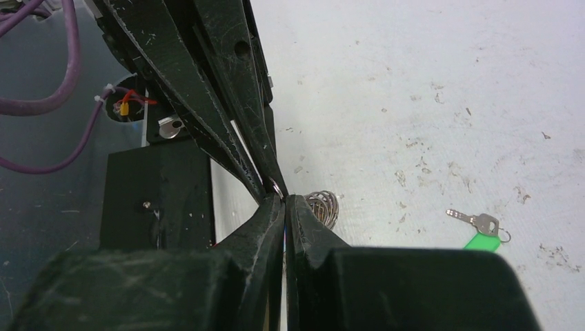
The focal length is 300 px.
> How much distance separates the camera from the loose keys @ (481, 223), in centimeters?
Close to 32.3 centimeters.
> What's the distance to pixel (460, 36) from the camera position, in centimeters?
Roughly 45.4 centimeters from the viewpoint.
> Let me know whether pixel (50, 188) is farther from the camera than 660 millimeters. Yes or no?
No.
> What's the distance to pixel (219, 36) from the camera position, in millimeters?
Roughly 138 millimeters.
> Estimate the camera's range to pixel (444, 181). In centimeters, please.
Around 35.0 centimeters.
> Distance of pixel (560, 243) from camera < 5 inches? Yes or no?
No.
